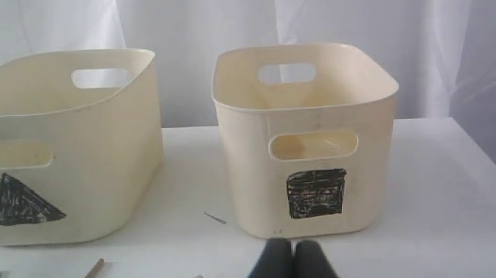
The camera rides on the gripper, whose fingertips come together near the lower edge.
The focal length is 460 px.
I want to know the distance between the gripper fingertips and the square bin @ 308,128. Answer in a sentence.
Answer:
I'd put it at 0.265 m.
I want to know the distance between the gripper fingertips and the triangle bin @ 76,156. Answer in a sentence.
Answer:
I'd put it at 0.357 m.
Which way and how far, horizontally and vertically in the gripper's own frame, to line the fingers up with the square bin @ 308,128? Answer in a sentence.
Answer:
Go 0.017 m right and 0.048 m down.
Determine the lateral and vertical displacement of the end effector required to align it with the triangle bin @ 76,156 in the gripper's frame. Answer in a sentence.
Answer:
Move 0.189 m left and 0.084 m down.
